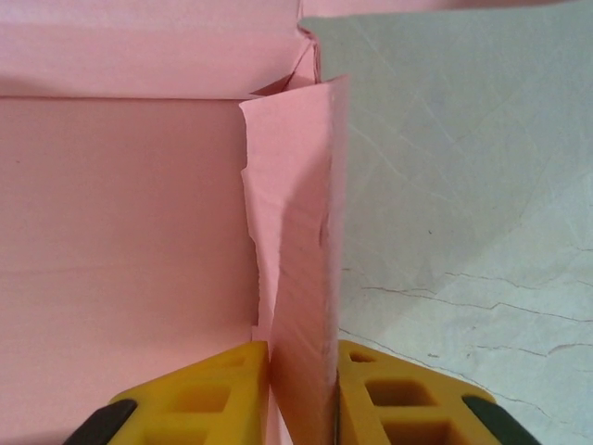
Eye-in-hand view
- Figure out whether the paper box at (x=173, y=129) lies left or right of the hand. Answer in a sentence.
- To grasp the paper box at (x=173, y=129), the jaws have to slide left.
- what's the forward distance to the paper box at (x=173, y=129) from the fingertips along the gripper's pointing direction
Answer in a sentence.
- The remaining forward travel before the fingers are even with the paper box at (x=173, y=129) is 25 mm.
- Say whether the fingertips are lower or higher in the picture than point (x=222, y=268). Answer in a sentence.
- In the picture, the fingertips appear lower than point (x=222, y=268).
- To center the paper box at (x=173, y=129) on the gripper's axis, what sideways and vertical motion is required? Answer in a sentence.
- The sideways and vertical offset from the gripper's axis to the paper box at (x=173, y=129) is 31 mm left and 53 mm up.
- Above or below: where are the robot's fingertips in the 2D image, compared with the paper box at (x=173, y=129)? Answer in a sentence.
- The robot's fingertips appear below the paper box at (x=173, y=129) in the 2D image.
